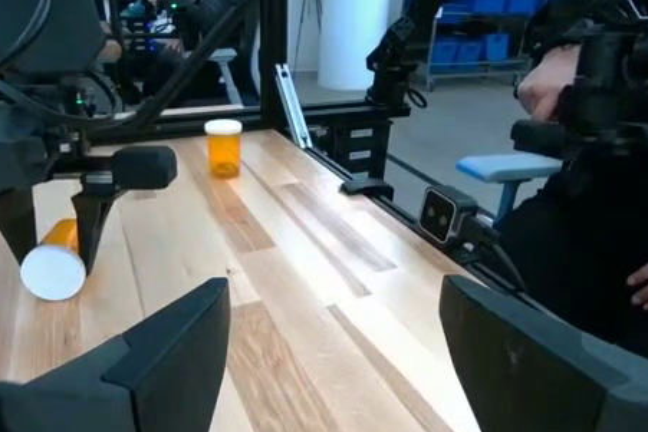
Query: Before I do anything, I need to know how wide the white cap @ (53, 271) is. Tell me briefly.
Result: 0.047 m, roughly.
